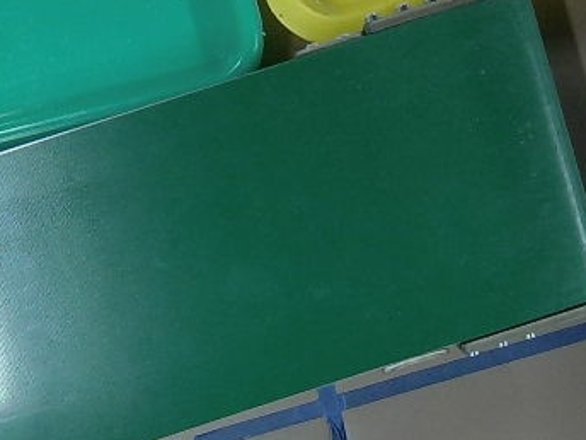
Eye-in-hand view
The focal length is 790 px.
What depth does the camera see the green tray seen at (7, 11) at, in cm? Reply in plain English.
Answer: Its depth is about 43.3cm.
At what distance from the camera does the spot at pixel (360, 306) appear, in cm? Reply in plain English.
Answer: I'd say 36.8cm.
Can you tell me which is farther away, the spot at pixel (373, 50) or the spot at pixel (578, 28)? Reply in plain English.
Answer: The spot at pixel (578, 28) lies farther out.
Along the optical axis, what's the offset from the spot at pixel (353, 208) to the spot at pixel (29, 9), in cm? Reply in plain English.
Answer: Depth difference is 6.5cm.
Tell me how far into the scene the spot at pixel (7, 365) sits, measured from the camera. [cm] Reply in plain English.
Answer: It's 37.1cm away.
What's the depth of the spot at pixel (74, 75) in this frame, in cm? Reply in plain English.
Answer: 43.4cm or so.
